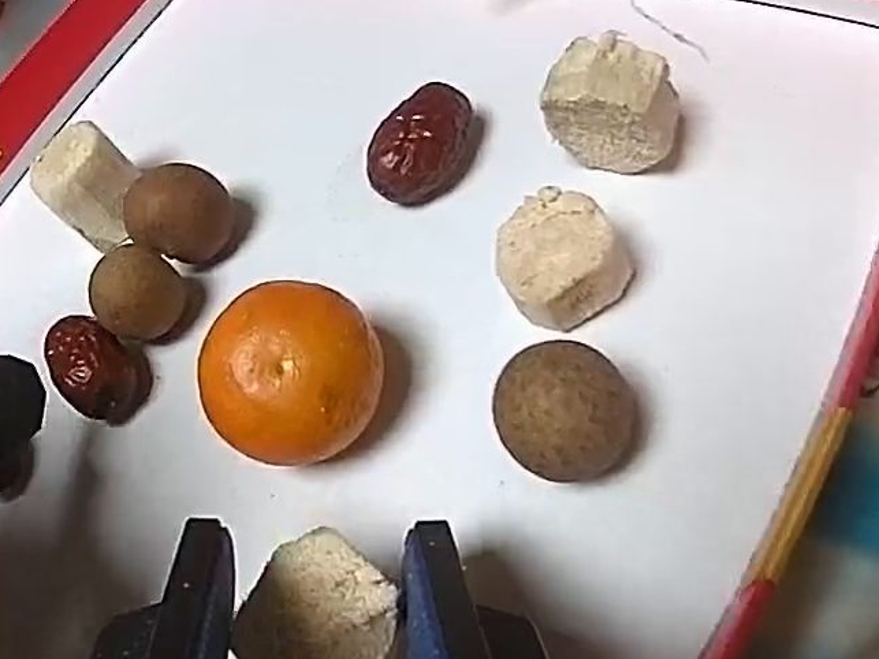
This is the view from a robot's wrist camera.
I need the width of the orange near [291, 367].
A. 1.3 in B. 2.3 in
A
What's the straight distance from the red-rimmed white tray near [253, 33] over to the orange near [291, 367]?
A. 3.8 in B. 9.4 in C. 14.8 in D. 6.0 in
D
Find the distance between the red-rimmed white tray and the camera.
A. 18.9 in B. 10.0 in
B
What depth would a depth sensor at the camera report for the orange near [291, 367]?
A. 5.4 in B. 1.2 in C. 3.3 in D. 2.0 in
A
